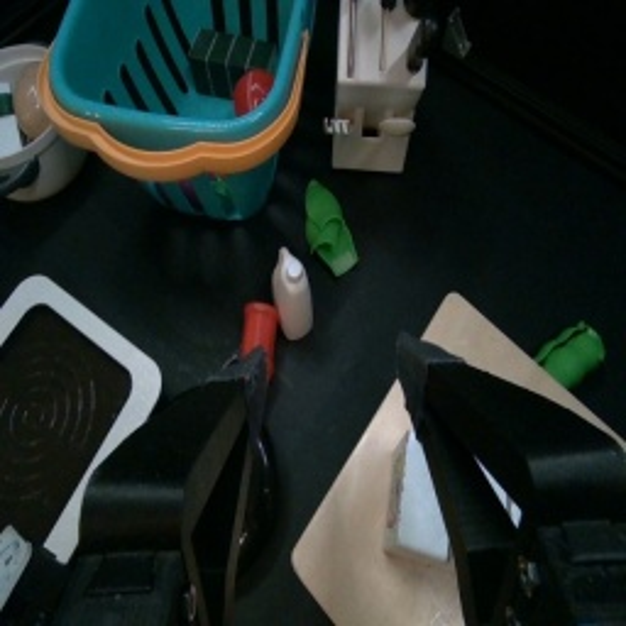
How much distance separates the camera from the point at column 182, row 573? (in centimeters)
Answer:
6.9 centimeters
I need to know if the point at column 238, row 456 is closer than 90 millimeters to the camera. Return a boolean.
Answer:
false
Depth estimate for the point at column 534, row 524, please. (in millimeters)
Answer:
72 millimeters
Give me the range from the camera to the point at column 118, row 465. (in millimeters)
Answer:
76 millimeters
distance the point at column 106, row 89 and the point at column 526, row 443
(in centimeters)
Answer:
36.9 centimeters
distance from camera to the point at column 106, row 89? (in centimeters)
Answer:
32.4 centimeters
